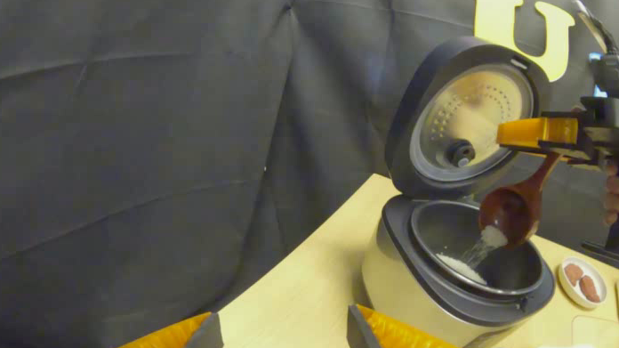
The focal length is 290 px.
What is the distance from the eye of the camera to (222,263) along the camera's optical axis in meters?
0.930

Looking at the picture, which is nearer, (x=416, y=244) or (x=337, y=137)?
(x=416, y=244)

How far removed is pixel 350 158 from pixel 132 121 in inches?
26.37

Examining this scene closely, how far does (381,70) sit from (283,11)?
1.272ft

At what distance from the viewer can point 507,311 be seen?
0.707 feet

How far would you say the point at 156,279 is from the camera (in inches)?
27.54

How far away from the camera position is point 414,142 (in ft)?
1.196

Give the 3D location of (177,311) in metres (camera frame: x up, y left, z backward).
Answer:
(-0.540, 0.449, -0.799)

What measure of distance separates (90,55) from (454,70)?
620 mm

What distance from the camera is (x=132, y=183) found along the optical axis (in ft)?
1.880

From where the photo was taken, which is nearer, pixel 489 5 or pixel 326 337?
pixel 326 337

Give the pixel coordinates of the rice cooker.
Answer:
[460,271]

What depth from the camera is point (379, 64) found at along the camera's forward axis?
2.583 ft

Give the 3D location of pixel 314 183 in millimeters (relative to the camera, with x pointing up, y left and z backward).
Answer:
(-40, -18, -1032)

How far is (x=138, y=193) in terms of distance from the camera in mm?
595

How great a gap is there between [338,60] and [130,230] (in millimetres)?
821

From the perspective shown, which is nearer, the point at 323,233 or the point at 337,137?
the point at 323,233

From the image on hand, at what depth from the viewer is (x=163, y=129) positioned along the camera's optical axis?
602mm
